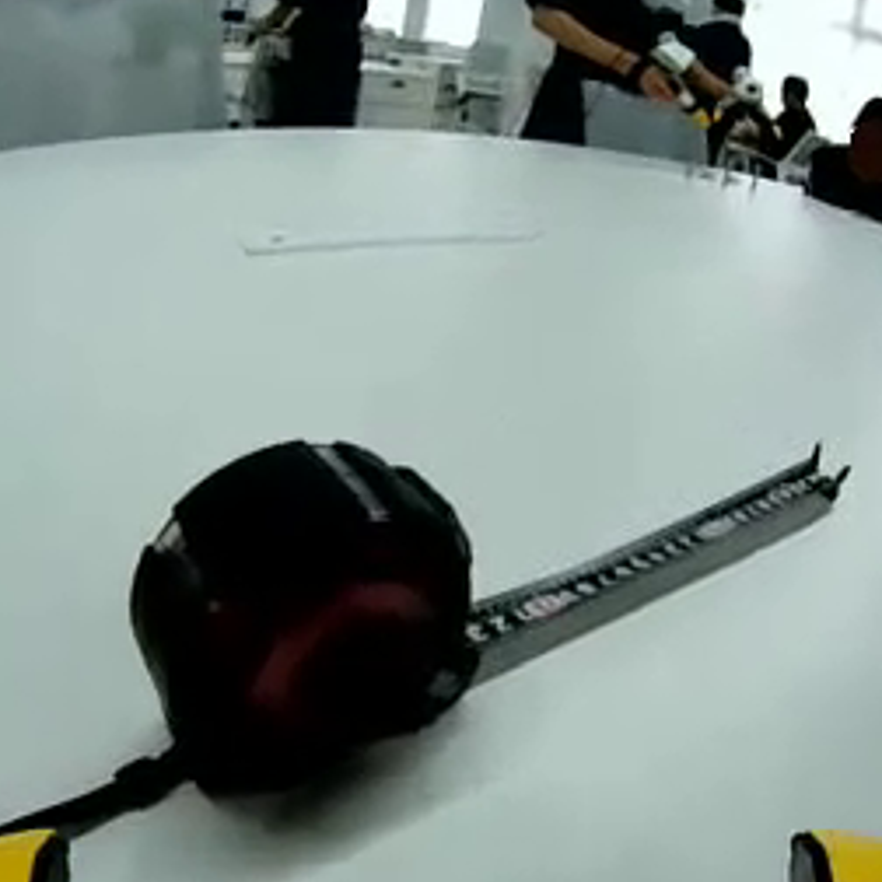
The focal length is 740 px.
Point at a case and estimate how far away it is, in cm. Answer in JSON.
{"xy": [306, 614], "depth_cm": 15.0}
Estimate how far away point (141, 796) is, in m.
0.17
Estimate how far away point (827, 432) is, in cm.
44.1
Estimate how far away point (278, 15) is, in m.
2.27
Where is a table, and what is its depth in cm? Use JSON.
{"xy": [565, 285], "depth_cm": 57.7}
